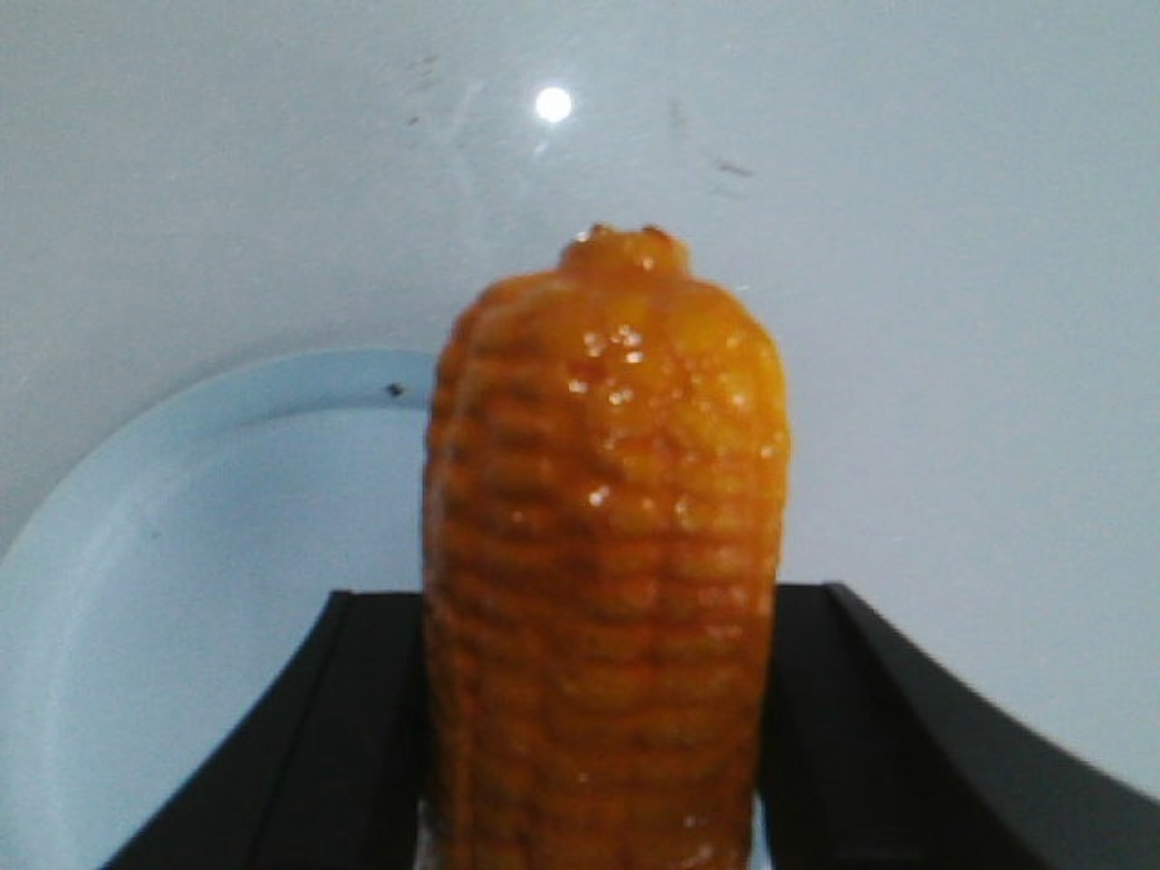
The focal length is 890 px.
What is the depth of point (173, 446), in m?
0.223
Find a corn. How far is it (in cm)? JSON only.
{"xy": [609, 430], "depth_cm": 8.4}
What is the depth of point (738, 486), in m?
0.089
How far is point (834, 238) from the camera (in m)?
0.259
